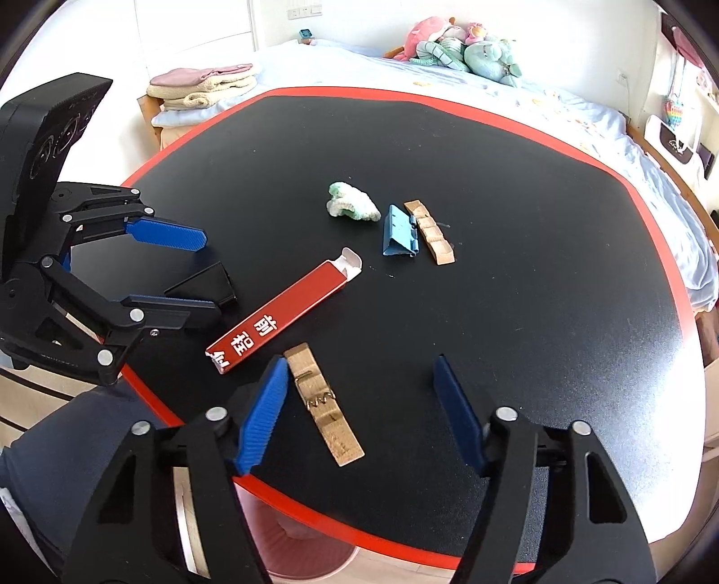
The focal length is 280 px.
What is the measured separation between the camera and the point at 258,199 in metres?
0.203

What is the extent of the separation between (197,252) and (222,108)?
2.142 ft

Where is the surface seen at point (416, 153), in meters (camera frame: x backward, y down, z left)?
(-0.241, -0.133, -0.056)

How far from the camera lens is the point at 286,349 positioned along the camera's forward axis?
0.430ft

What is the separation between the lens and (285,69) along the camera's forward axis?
2.388ft

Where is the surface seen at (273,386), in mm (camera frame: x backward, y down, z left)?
(-96, 36, 32)

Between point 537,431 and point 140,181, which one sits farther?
point 140,181

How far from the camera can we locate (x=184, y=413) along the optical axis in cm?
10.9

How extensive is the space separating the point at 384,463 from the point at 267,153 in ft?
0.930

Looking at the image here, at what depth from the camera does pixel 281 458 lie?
100 mm

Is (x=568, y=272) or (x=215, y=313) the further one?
(x=568, y=272)

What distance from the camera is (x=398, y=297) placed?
147mm

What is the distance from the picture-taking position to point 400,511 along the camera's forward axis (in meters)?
0.086

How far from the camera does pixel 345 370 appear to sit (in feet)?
0.407

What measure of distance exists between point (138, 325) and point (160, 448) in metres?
0.064

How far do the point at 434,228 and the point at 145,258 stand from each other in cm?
22.1

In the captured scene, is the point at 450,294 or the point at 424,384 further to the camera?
the point at 450,294

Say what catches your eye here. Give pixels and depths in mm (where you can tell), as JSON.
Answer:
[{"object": "red box", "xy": [284, 314], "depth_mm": 126}, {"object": "wooden clip", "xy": [323, 405], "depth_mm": 109}, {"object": "bed", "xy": [449, 85], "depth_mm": 679}, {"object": "pink bin", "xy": [296, 551]}]
